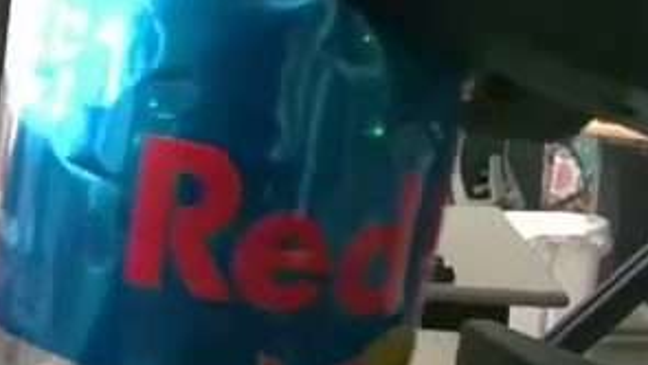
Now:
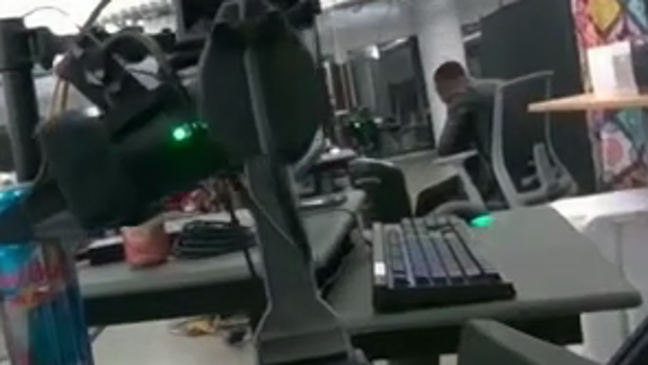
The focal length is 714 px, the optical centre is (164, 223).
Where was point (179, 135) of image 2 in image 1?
hidden
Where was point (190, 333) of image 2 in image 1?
hidden
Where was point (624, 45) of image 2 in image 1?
hidden
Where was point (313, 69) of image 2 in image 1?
moved
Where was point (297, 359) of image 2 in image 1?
moved
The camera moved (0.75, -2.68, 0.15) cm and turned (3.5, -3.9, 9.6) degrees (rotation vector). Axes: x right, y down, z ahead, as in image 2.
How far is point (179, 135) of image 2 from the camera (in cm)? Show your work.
Same point in image 1: hidden, so can't triangulate
Estimated depth ≈ 41.8 cm
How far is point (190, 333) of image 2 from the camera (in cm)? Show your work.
Same point in image 1: hidden, so can't triangulate
Estimated depth ≈ 384.7 cm
